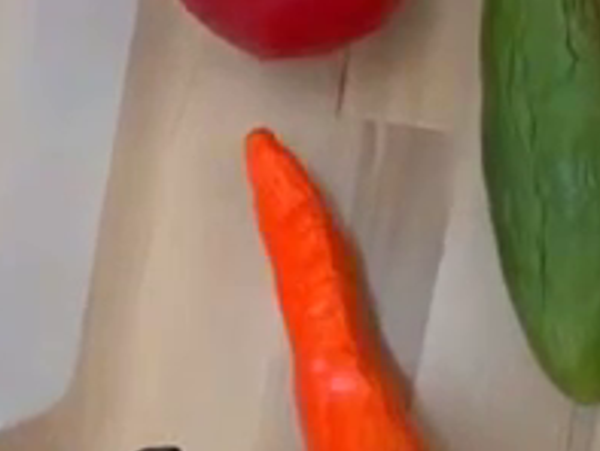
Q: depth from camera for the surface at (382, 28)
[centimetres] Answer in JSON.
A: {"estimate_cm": 29.9}
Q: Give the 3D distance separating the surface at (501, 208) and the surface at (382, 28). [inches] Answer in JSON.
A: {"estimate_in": 3.0}
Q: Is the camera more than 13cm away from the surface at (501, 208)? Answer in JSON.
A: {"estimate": true}
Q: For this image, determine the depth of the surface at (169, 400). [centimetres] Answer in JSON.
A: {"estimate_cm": 29.8}
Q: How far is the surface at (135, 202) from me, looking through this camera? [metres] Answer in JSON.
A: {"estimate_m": 0.309}
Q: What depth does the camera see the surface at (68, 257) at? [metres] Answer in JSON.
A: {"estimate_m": 0.298}
